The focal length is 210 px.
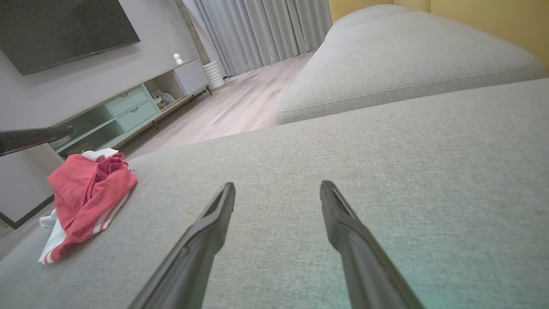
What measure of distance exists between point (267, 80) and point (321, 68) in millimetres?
2067

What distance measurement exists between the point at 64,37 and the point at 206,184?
7.980 feet

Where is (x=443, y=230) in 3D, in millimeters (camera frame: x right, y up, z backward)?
(100, -35, -123)

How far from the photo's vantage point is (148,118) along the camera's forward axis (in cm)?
207.8

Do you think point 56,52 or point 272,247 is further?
point 56,52

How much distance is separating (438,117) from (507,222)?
0.469ft

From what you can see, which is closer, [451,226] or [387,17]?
[451,226]

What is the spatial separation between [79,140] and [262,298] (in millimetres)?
2228

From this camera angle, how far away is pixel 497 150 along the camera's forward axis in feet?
0.509

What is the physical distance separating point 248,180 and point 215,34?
402.0cm

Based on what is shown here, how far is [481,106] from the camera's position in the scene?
215 millimetres

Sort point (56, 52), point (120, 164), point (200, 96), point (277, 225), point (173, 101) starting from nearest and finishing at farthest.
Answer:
point (277, 225)
point (120, 164)
point (56, 52)
point (173, 101)
point (200, 96)

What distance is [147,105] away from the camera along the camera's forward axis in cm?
206.5

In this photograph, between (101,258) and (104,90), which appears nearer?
(101,258)

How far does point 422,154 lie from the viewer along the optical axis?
17.7 centimetres

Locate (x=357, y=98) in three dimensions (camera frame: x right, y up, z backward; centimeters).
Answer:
(18.0, 16.0, -45.7)

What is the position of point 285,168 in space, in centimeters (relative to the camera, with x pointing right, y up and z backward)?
(1.1, 0.4, -22.7)

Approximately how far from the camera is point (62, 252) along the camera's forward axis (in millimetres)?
238

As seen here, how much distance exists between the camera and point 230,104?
7.118 ft

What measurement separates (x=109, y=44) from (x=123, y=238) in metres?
2.619

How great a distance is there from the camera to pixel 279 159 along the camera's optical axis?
0.811ft

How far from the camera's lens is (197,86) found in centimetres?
267.9

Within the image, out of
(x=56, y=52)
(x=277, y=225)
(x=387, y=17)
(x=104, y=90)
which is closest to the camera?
(x=277, y=225)
